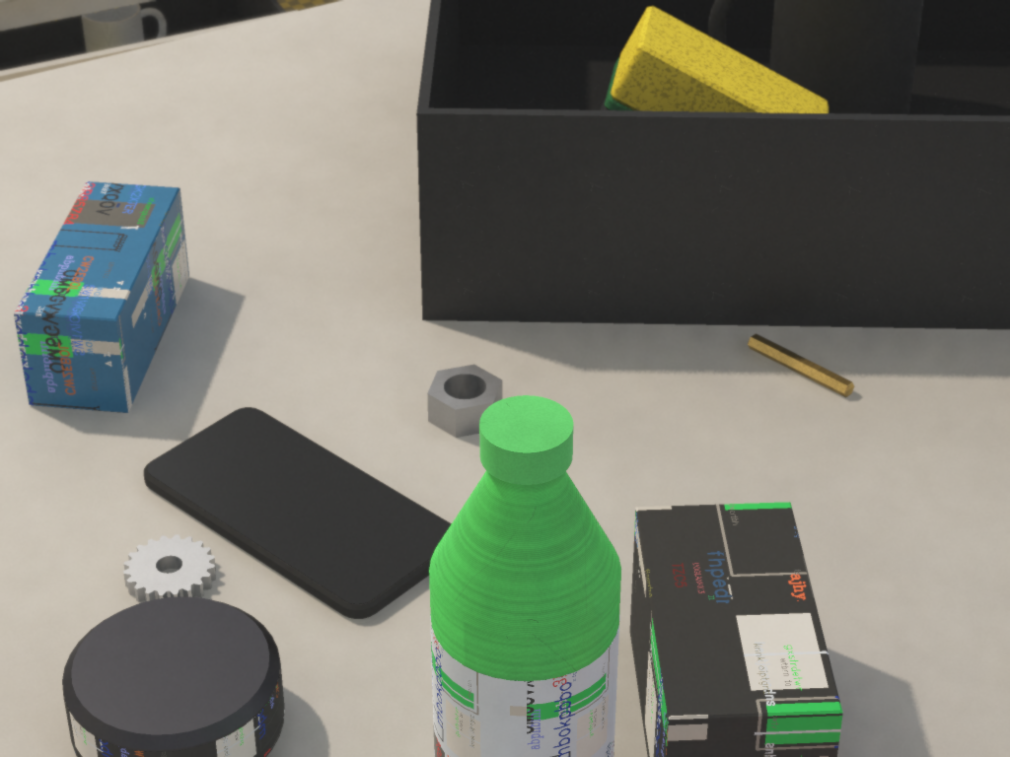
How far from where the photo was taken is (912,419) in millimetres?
1014

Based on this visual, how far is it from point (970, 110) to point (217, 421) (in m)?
0.51

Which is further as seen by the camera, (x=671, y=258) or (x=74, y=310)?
(x=671, y=258)

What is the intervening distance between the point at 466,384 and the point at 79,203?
0.22 m

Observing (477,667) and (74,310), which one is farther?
(74,310)

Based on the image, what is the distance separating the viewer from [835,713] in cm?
76.2

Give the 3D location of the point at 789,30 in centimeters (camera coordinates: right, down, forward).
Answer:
(15.9, -19.4, 118.3)

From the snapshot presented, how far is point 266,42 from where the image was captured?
4.343 feet

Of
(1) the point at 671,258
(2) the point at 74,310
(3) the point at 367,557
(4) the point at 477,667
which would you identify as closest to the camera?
(4) the point at 477,667

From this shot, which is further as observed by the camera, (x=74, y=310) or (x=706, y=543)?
(x=74, y=310)

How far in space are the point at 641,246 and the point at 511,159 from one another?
0.08 m

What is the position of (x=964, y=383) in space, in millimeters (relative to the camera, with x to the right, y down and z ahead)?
(224, 3, 1037)

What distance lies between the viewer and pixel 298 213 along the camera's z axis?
116.3 cm

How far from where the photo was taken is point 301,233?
1147 mm

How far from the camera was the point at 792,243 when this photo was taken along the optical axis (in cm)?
104.7

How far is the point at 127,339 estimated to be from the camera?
1.01 metres

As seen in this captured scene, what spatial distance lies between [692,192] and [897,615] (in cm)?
24.2

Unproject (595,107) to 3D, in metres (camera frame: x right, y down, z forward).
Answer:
(0.053, -0.160, 1.251)

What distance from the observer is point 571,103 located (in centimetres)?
125.5

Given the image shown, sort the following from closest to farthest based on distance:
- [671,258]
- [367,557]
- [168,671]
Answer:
[168,671] < [367,557] < [671,258]

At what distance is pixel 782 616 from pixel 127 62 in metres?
0.67

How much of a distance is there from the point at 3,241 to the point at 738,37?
0.47 meters

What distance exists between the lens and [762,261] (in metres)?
1.05
